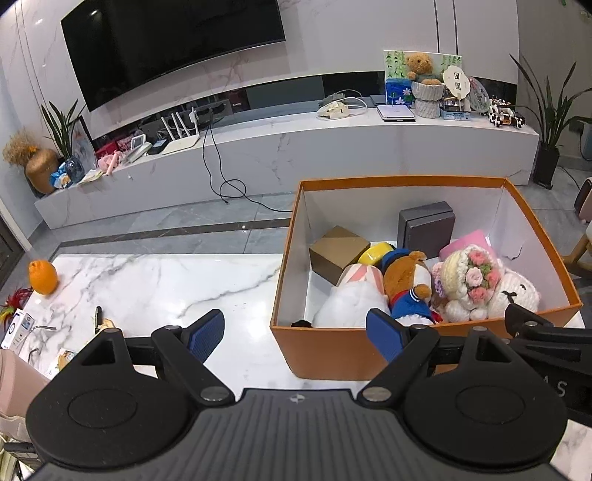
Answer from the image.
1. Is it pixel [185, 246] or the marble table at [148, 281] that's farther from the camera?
I'd go with pixel [185, 246].
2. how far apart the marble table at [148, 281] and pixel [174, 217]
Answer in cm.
Roughly 101.9 centimetres.
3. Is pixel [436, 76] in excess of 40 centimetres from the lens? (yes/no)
yes
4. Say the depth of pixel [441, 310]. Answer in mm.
It's about 257 millimetres away.
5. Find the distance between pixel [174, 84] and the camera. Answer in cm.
About 116.7 centimetres.
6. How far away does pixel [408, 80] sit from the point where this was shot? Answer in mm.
Around 1026 millimetres.
